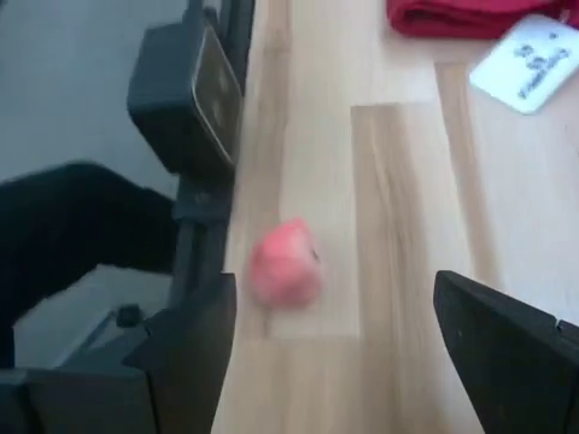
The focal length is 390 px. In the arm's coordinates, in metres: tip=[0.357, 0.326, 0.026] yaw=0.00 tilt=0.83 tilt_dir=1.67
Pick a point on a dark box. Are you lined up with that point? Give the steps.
Dark box: at (183, 98)
Going straight down, the gripper lands at: (339, 318)
Gap right in the picture ≈ -0.049 m
Gap up in the picture ≈ 0.063 m
Picture right, in the arm's axes = (cos(yaw), sin(yaw)) = (cos(0.00), sin(0.00)) = (1.000, 0.000)
Picture up, in the arm's axes = (-sin(yaw), cos(yaw)) = (0.000, 1.000)
Move = gap right × picture right + gap up × picture up = -0.049 × (1.000, 0.000) + 0.063 × (0.000, 1.000) = (-0.049, 0.063) m
Target = tip + move = (0.357, 0.326) + (-0.049, 0.063) = (0.308, 0.389) m
Length of the move = √((-0.049)² + 0.063²) = 0.080 m
Lined up (within 0.02 m)? 0.080 ≥ 0.02, so no
